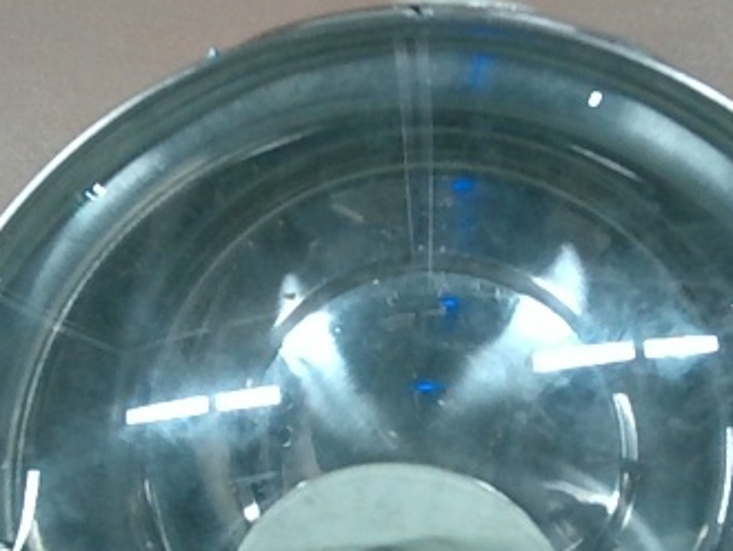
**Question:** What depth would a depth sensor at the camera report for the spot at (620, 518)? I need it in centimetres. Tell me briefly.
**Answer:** Close to 19.8 cm.

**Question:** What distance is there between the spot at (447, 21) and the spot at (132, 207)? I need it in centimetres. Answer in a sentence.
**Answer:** I get 8.0 cm.

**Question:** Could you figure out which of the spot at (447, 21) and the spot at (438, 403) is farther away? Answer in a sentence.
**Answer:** It would be the spot at (438, 403).

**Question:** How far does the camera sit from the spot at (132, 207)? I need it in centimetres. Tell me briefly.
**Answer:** Close to 19.6 cm.

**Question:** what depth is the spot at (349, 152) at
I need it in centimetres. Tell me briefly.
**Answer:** 19.4 cm.

